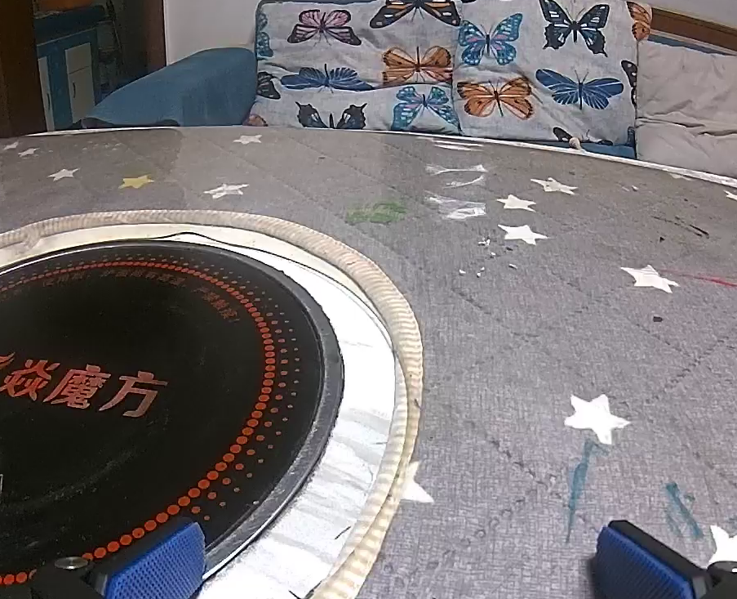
Give me the range from the camera to the point at x=277, y=573. [meters] Answer: 0.14 metres
What is the depth value of the point at x=548, y=80? [meters] Answer: 1.60 metres
Estimate the camera's range to the point at x=733, y=8. [meters] Answer: 2.04 metres
Compute the depth of the point at x=422, y=100 in camera coordinates. [meters] Answer: 1.62 metres
Give an estimate of the distance between the point at x=733, y=8 and the point at x=6, y=320. [meters] Answer: 2.79 metres
